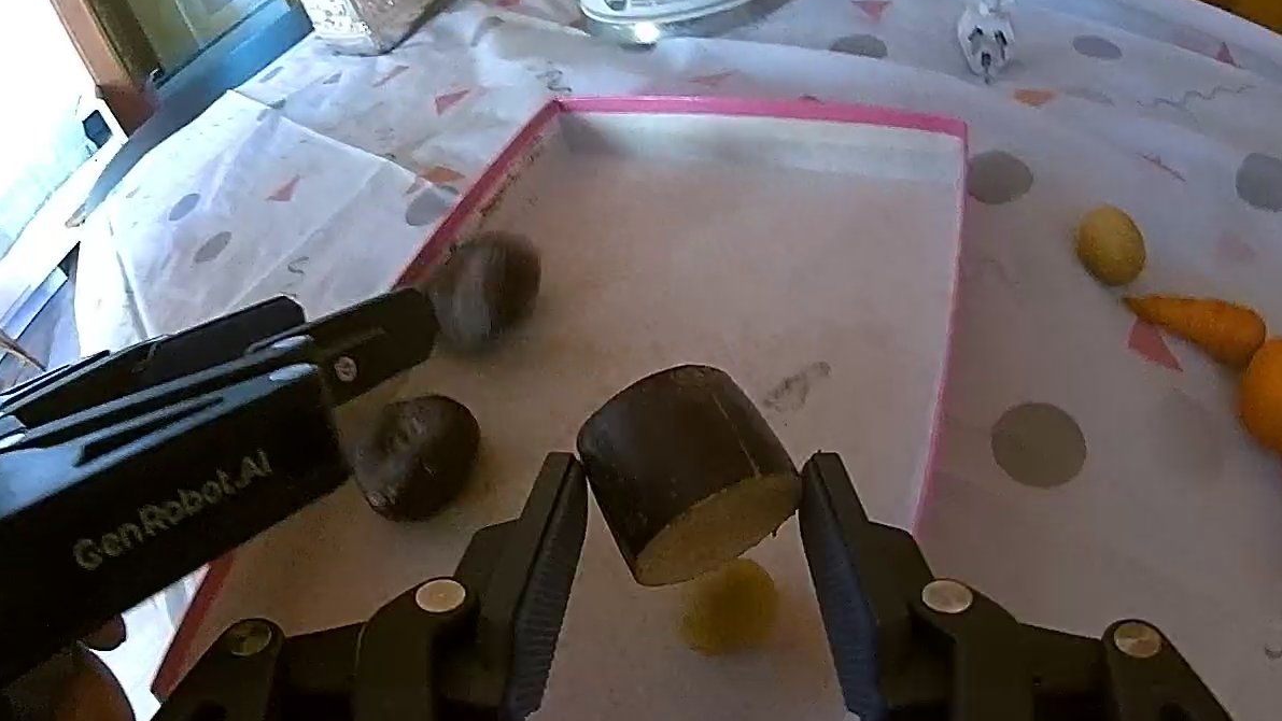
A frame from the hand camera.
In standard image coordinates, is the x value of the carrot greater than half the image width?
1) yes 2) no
1

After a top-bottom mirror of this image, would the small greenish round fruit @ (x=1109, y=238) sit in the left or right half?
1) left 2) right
2

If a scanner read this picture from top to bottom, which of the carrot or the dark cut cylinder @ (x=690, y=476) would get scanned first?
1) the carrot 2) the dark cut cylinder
1

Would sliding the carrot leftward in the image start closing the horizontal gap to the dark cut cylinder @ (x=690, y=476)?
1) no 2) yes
2

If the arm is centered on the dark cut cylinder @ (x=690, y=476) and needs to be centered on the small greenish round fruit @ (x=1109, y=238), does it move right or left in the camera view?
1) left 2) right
2

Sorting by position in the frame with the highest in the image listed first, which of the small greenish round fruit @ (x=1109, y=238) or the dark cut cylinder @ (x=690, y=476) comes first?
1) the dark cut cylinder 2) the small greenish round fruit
2

